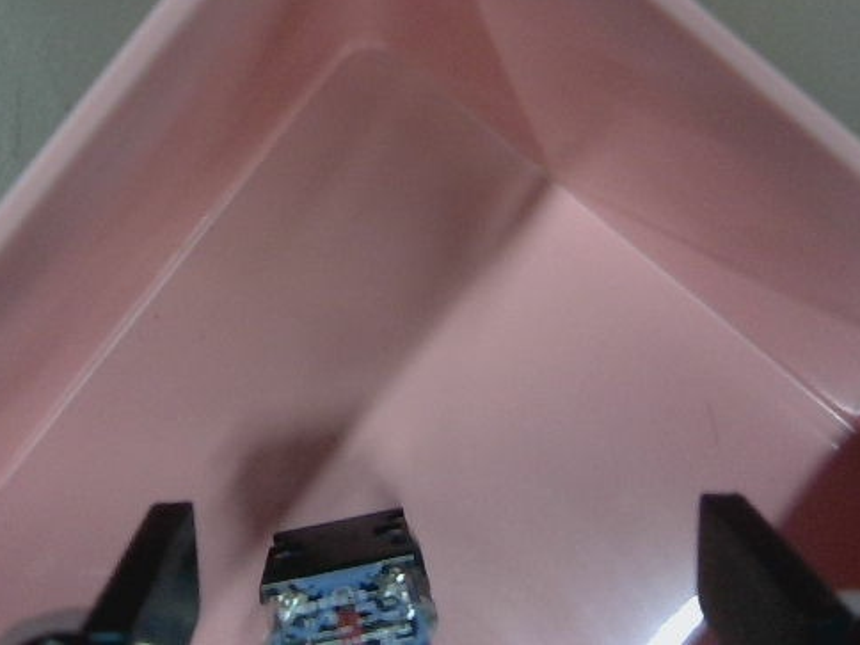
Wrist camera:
Would the pink tray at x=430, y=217 remain out ahead of the end effector after it moves 8.4 cm forward? (Y/N)
Answer:
N
In the gripper frame, how far must I translate up or down so I'm aligned with the pink tray? No need to be exact. Tell me briefly.
Answer:
Looks like 5 cm up.
